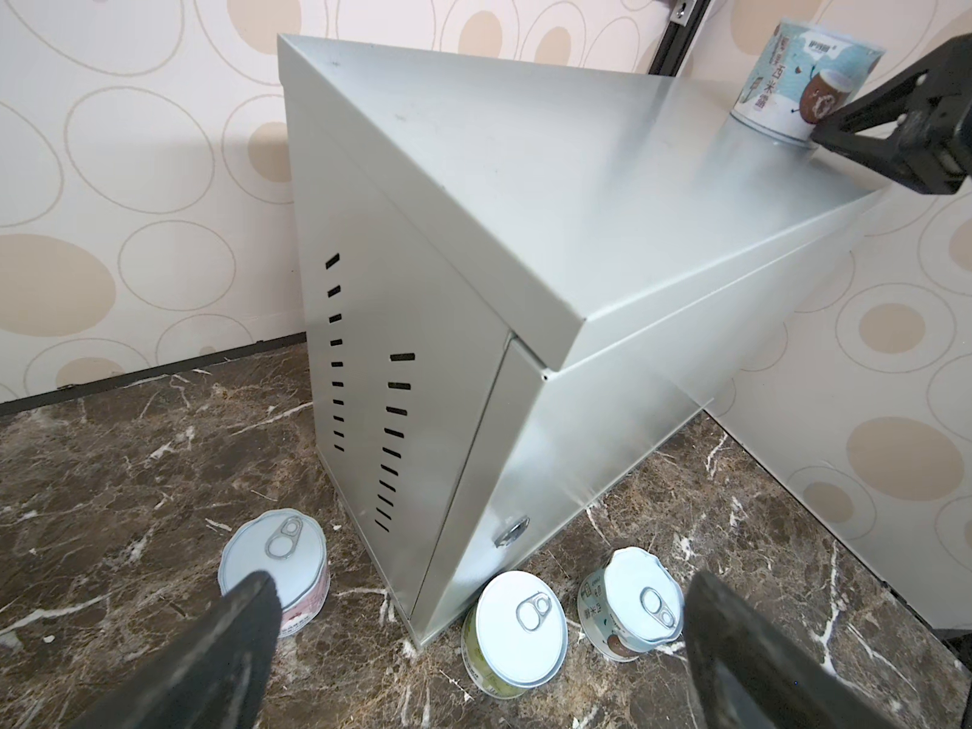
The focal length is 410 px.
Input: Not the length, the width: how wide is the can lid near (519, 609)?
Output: ~0.073 m
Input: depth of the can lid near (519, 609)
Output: ~0.330 m
